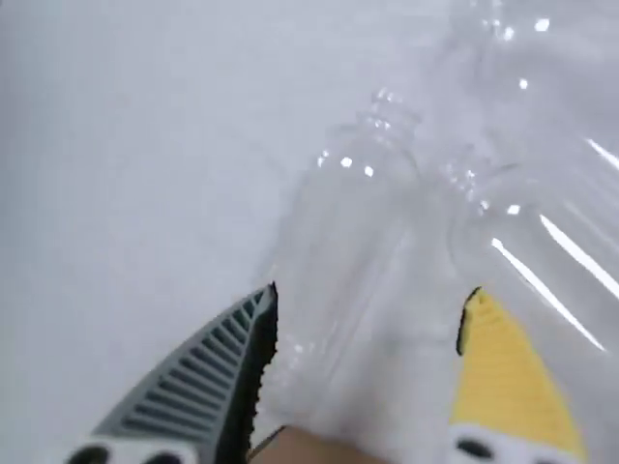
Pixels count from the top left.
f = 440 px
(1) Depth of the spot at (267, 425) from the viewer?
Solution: 0.176 m, roughly.
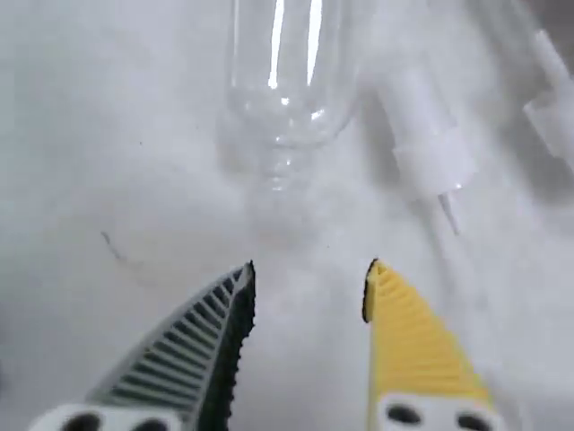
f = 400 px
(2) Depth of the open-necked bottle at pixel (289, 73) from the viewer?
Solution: 0.141 m, roughly.
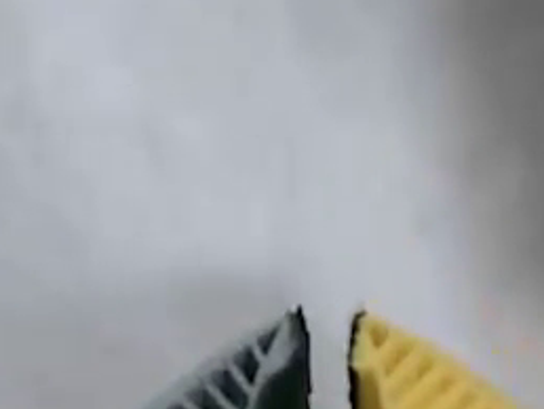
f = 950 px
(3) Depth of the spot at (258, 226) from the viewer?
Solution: 0.165 m, roughly.
